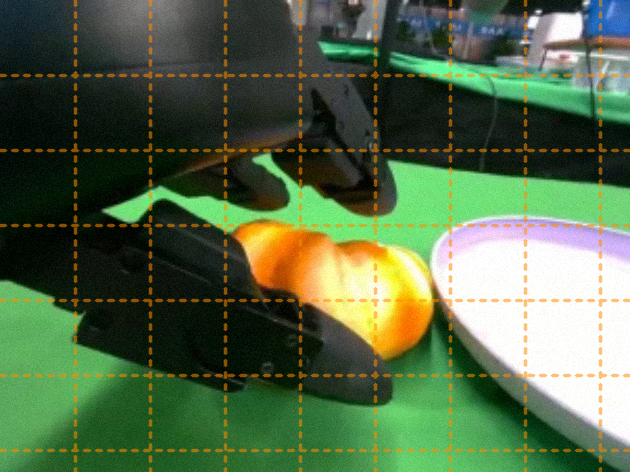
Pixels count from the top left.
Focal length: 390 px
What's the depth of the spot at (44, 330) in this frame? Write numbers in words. Sixteen centimetres
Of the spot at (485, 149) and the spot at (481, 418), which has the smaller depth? The spot at (481, 418)
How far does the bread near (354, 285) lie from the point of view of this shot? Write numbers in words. Fourteen centimetres
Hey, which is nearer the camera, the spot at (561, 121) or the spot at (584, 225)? The spot at (584, 225)
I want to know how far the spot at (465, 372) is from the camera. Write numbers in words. Sixteen centimetres
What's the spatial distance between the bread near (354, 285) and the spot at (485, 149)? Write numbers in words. Seventy-seven centimetres
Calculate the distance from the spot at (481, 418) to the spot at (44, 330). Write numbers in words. Eighteen centimetres
